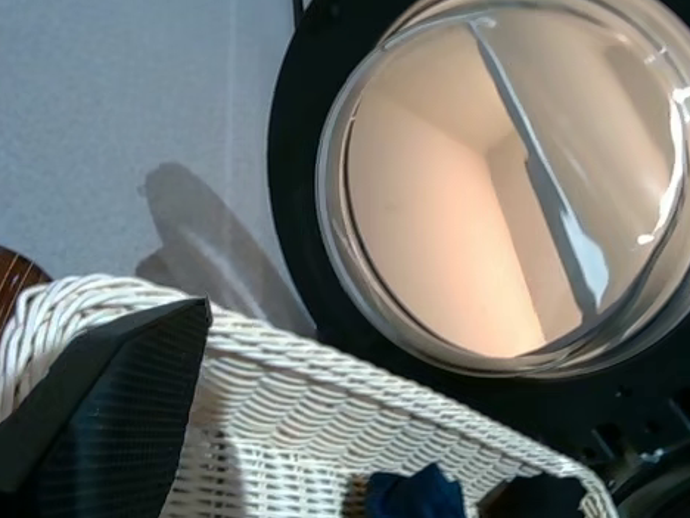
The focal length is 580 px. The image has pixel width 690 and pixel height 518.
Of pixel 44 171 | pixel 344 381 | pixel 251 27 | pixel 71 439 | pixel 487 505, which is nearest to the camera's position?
pixel 71 439

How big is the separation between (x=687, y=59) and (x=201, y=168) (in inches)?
26.41

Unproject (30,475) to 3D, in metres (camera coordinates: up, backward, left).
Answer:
(-0.023, -0.064, 0.033)

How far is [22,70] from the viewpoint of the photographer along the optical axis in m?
0.746

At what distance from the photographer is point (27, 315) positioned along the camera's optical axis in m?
0.194

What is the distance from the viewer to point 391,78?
1.271ft

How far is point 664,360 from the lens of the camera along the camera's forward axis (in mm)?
370

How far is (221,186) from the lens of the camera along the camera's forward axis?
86.2cm

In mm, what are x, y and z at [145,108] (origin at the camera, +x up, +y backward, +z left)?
(214, -844, 281)

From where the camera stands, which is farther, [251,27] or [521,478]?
[251,27]

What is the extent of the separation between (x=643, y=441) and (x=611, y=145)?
215 mm

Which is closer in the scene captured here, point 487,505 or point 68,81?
point 487,505

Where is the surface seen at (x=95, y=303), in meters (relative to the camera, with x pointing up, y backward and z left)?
(-0.015, -0.209, 0.087)

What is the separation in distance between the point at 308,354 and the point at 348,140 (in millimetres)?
202

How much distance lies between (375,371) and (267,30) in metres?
1.019

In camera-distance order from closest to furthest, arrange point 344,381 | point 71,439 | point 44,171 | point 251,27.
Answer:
point 71,439, point 344,381, point 44,171, point 251,27

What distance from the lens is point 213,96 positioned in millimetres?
951

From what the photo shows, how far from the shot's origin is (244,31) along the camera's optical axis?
43.44 inches

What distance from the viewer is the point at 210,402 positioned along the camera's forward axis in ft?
0.854

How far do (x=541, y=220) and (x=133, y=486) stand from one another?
346mm

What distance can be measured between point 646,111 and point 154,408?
0.332 meters

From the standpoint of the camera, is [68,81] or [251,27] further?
[251,27]

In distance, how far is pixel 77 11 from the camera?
85.5 centimetres
